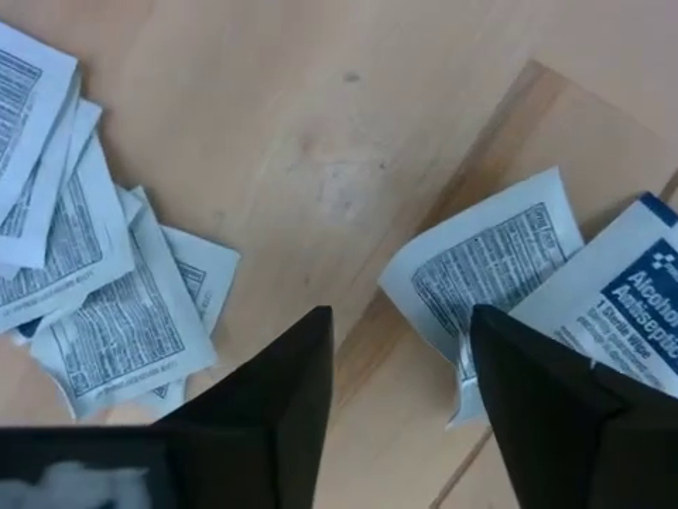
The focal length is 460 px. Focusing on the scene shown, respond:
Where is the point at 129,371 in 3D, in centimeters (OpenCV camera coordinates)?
(-5.6, 3.1, 12.6)

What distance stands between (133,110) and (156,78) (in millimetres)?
10

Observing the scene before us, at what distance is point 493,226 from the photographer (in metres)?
0.106

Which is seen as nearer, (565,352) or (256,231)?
(565,352)

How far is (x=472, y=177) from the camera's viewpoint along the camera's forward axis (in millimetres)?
111

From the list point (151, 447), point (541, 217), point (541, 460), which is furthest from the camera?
point (541, 217)

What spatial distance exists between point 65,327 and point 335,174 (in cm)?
8.5

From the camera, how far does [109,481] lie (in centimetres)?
3.8

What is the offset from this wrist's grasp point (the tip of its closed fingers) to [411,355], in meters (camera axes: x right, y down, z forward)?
(0.001, 0.008, 0.010)

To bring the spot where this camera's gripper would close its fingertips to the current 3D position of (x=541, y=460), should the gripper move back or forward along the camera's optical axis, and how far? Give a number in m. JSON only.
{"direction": "back", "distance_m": 0.034}

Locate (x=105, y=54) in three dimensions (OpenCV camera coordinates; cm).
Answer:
(-6.1, -5.2, 12.3)

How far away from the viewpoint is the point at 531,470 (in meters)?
0.078

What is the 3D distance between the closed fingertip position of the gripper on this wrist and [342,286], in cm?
2.2

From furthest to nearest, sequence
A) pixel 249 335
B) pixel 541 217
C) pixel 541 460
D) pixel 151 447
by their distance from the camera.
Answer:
pixel 249 335
pixel 541 217
pixel 541 460
pixel 151 447

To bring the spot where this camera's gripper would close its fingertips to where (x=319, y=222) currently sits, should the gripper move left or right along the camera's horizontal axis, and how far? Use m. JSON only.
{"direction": "left", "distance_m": 0.022}

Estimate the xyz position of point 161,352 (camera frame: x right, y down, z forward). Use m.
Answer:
(-0.046, 0.026, 0.124)

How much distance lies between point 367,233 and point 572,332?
2.16 inches

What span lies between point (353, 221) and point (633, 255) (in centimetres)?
6.7

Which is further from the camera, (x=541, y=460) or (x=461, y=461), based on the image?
(x=461, y=461)

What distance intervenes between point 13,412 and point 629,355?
168 millimetres

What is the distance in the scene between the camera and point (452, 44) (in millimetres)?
109

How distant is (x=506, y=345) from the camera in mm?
86

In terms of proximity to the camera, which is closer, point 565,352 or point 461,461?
point 565,352

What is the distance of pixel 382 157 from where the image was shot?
114mm

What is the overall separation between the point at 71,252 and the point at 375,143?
0.081 metres

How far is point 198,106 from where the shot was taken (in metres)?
0.120

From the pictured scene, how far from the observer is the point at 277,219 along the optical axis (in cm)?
12.0
